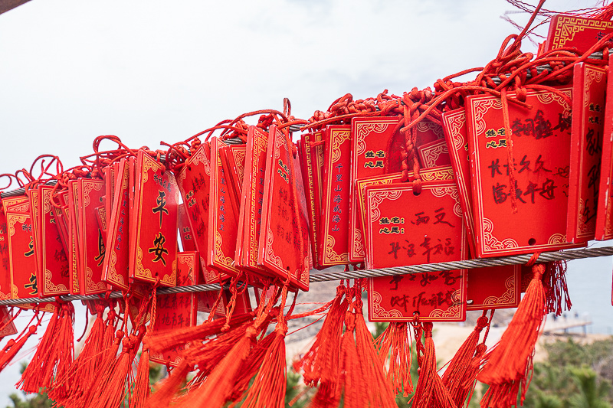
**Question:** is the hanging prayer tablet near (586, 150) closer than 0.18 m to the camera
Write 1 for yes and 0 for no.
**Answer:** 0

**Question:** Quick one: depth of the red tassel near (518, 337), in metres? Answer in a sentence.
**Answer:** Relative to the camera, the red tassel near (518, 337) sits at a depth of 0.408 m.

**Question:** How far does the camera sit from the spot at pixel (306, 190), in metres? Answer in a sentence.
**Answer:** The spot at pixel (306, 190) is at a depth of 0.523 m.

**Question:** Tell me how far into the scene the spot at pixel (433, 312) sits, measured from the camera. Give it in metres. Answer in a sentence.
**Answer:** The spot at pixel (433, 312) has a depth from the camera of 0.456 m.

